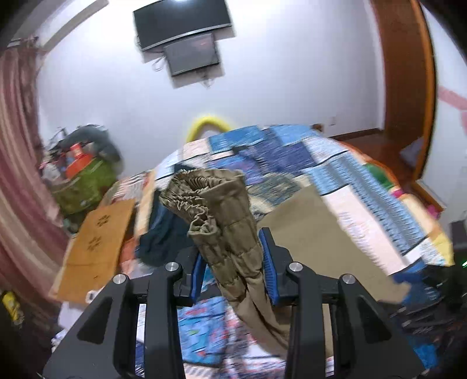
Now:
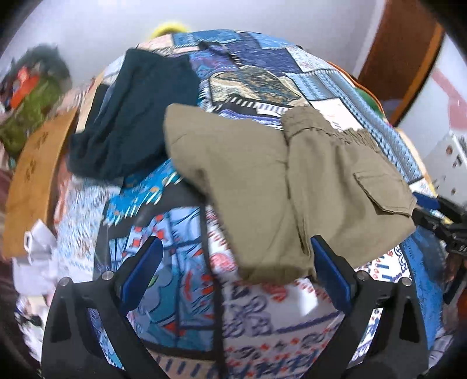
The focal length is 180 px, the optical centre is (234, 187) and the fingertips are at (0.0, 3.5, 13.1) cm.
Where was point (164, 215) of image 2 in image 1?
[207, 300]
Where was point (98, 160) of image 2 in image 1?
[161, 256]
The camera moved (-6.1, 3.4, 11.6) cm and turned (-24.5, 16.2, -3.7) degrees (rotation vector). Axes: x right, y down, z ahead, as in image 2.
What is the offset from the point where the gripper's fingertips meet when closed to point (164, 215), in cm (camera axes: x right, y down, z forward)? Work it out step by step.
In image 1: (207, 300)
Lens distortion: too large to triangulate
Depth by eye ≈ 14.1 cm
Right of the camera ≈ -5.9 cm
Down from the camera ≈ 2.3 cm
Offset = (right, down, depth) - fingertips = (-5.9, 2.3, 14.1) - (0.0, 3.5, 13.1) = (-5.9, -1.2, 1.0) cm
Between the fingers? no
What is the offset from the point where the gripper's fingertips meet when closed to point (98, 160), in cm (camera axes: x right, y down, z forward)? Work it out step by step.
In image 1: (161, 256)
Lens distortion: too large to triangulate
Depth by eye ≈ 22.9 cm
Right of the camera ≈ -22.3 cm
Down from the camera ≈ -4.4 cm
Offset = (right, down, depth) - fingertips = (-22.3, -4.4, 22.9) - (0.0, 3.5, 13.1) = (-22.3, -7.9, 9.8) cm
Between the fingers? no
